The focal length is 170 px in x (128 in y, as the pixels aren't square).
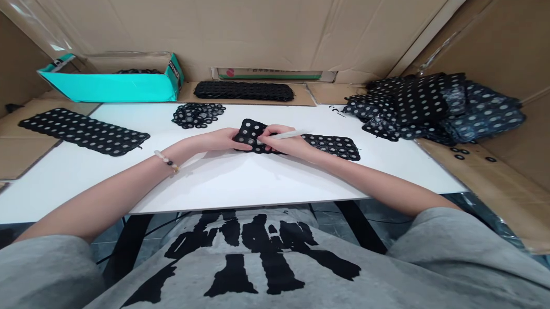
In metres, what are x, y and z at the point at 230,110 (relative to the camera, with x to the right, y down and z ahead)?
(-0.135, -0.174, 0.492)

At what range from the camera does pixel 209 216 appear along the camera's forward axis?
13.04 inches

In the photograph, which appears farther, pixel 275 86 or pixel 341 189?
pixel 275 86

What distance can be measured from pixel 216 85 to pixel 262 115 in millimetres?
212

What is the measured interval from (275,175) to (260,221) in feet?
0.375

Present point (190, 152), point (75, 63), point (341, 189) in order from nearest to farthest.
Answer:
point (190, 152) < point (341, 189) < point (75, 63)

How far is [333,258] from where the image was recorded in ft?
0.704

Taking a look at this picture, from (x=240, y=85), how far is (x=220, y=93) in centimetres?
8.7

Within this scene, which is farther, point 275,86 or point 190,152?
point 275,86

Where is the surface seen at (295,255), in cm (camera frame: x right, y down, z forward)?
(2.3, 15.4, 19.3)

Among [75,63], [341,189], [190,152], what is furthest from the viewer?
[75,63]

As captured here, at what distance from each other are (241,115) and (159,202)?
355 mm

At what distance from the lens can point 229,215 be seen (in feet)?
1.082

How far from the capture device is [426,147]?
1.537 feet

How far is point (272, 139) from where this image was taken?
1.129 feet

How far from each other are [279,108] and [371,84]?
1.306ft

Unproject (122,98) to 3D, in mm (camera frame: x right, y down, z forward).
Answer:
(-435, -214, 441)

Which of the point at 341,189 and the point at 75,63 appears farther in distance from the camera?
the point at 75,63

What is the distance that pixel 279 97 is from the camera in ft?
1.768

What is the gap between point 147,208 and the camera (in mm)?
258

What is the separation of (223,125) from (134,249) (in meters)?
0.415

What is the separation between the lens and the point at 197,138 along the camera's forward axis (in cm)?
29.7

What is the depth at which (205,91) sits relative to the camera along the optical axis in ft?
1.652
